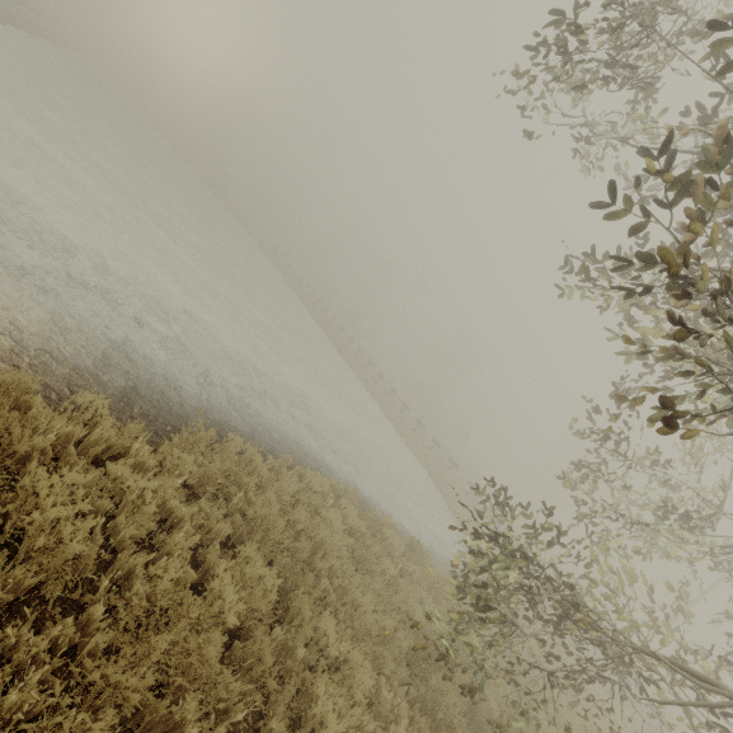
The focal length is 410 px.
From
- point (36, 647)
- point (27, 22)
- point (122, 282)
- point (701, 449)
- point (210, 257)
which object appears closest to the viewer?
point (36, 647)

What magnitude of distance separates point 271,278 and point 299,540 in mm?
32210

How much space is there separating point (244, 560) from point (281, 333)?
1724cm

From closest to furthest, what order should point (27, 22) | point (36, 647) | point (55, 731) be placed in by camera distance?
point (55, 731) < point (36, 647) < point (27, 22)

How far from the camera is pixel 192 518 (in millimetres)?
5428

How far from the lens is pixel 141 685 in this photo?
2997 millimetres

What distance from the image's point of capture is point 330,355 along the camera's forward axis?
100.0 feet

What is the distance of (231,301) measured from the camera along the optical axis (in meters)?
18.1

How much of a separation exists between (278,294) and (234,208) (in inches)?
1228

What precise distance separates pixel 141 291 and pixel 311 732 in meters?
9.94

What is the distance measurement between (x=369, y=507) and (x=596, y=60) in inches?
417

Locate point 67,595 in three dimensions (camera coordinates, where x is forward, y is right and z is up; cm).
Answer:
(362, -265, -202)

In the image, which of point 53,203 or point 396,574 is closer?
point 396,574

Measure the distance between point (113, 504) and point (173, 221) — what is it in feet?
69.4

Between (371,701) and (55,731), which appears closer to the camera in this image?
(55,731)

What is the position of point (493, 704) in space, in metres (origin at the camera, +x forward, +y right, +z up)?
(7.75, 2.30, -6.15)

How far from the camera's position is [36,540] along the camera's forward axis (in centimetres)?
328

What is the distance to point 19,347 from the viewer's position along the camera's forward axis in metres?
5.37

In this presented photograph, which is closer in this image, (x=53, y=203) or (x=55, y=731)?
(x=55, y=731)

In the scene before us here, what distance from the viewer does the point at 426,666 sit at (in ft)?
22.4

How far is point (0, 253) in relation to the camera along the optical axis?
6.69 meters

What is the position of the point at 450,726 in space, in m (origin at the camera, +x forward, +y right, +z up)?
(6.55, 1.28, -5.54)
